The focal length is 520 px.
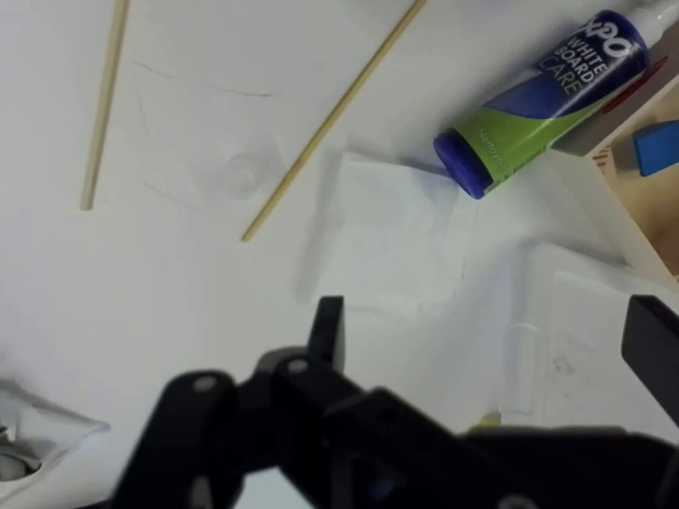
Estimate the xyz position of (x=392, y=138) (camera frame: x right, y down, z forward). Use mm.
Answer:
(37, -82, 363)

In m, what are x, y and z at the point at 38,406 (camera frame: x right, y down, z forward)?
(-0.222, 0.113, 0.406)

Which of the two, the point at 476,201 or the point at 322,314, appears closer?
the point at 322,314

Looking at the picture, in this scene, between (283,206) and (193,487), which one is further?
(283,206)

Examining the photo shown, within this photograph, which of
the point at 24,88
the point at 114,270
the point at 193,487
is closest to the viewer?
the point at 193,487

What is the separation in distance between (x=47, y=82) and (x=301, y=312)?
221 millimetres

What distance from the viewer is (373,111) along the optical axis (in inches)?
14.02

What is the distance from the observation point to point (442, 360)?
426mm

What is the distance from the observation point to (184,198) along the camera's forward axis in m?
0.36

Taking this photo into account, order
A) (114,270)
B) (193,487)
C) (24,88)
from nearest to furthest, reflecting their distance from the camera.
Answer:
(193,487) < (24,88) < (114,270)

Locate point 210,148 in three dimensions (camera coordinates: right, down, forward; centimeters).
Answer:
(-8.5, -7.0, 35.5)

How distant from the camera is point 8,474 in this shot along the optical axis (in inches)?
15.96

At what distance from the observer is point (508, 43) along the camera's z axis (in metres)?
0.35

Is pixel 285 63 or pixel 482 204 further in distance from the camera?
pixel 482 204

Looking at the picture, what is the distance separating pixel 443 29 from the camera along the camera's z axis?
34.2 cm

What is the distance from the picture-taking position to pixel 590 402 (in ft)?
1.47

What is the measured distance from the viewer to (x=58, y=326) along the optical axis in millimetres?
388

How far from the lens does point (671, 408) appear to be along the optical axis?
0.418ft

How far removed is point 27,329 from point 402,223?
277mm

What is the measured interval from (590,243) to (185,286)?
0.31 metres

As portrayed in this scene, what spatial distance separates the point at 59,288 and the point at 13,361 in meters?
0.07

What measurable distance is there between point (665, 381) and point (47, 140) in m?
0.36

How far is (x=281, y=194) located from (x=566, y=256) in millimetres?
225
